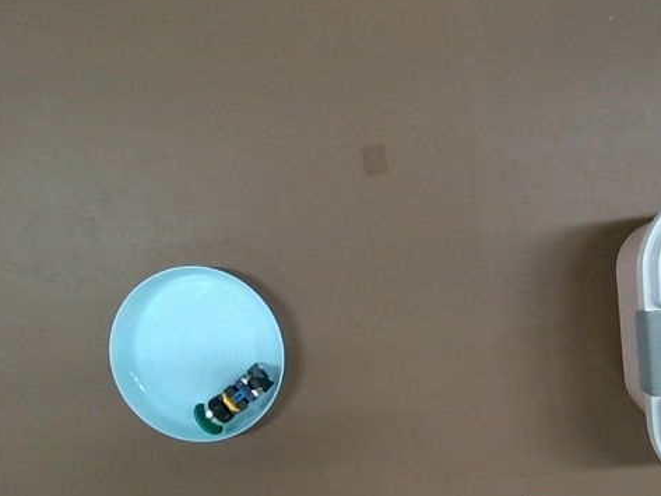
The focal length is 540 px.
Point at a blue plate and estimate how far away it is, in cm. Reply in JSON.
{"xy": [193, 326], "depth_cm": 57.1}
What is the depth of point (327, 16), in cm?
52.9
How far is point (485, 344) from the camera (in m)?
0.558
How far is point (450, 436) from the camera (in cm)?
57.1
